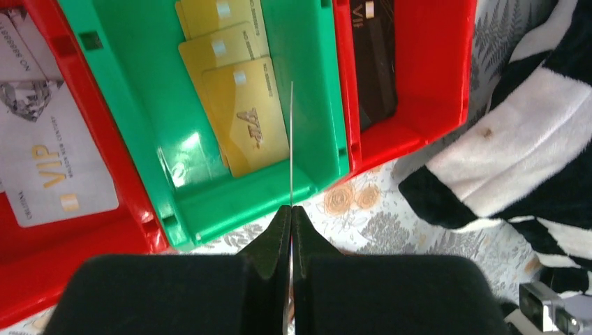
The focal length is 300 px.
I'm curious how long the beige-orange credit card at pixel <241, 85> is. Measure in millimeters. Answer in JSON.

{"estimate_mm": 84}

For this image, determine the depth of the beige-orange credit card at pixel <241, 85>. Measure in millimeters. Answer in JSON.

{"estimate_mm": 223}

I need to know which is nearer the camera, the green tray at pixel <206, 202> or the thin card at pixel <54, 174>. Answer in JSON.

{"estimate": "thin card"}

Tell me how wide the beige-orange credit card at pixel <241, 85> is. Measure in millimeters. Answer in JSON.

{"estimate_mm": 53}

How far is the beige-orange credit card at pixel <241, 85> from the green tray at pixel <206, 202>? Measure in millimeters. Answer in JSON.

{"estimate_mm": 92}

